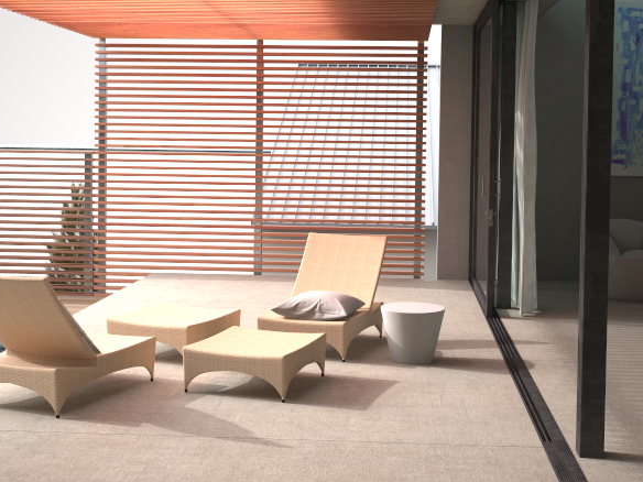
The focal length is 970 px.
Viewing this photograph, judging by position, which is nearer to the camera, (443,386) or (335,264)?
(443,386)

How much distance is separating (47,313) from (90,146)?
50.3 ft

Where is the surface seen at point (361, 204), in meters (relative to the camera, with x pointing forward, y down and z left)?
(14.79, -0.57, -0.61)

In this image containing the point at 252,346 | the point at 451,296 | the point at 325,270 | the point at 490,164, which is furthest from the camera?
the point at 451,296

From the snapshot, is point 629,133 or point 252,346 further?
point 629,133

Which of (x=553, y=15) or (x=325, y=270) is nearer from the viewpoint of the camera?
(x=325, y=270)

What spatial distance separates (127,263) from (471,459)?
11955 mm

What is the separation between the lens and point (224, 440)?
533 cm

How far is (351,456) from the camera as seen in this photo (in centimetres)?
509

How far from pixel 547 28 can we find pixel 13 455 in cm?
806

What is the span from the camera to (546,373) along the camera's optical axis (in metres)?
6.80

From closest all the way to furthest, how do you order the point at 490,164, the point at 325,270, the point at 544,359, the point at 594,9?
the point at 594,9, the point at 544,359, the point at 325,270, the point at 490,164

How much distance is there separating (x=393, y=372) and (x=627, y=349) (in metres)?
2.01

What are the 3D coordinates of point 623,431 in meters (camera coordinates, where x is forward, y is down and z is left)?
(5.46, 1.06, -1.68)

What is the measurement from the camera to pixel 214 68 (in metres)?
11.4

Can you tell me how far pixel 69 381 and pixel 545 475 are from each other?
2757 mm

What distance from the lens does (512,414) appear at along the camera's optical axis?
5.86 meters

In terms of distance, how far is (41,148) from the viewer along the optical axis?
67.9ft

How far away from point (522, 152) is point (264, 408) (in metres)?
4.16

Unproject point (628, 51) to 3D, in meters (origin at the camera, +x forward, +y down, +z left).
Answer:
(10.92, -2.17, -3.51)

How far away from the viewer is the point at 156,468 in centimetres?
489

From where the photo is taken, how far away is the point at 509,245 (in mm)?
9281

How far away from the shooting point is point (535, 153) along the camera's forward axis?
8.90m
